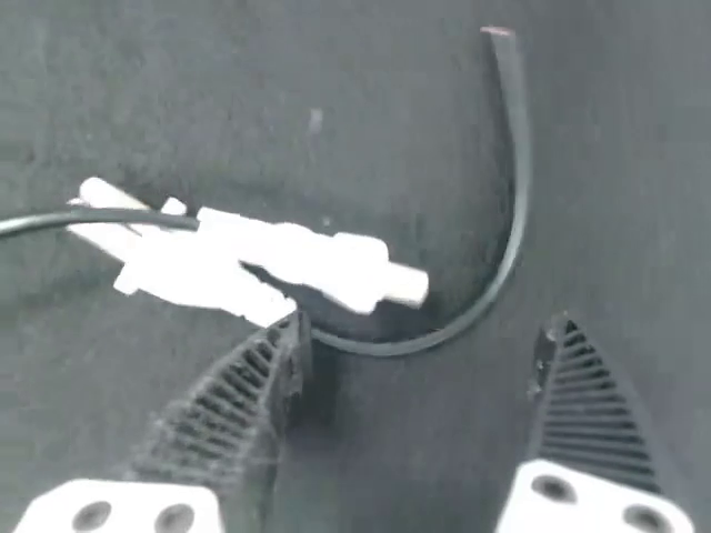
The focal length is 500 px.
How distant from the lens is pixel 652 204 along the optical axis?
0.561 feet

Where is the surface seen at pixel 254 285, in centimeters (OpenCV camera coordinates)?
(-2.7, 0.8, 14.5)

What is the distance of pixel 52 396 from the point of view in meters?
0.142

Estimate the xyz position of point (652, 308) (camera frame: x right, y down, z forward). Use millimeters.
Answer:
(102, 17, 171)

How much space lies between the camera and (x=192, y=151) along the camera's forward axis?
14.9cm

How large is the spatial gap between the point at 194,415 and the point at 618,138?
156mm

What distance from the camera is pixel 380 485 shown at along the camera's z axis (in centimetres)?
15.6

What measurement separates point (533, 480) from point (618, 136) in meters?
0.134

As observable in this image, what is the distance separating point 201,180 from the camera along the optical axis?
5.87 inches

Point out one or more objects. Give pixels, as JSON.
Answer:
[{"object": "curved black cable", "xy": [522, 201]}]

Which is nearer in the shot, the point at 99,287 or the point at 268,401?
the point at 268,401

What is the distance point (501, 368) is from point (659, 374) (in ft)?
0.185

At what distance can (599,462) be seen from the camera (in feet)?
0.270

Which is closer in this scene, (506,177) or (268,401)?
(268,401)

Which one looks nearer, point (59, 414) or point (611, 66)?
point (59, 414)

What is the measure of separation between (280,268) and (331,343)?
0.092 ft

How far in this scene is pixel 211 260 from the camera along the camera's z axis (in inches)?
5.65

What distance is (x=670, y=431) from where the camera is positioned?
171 millimetres
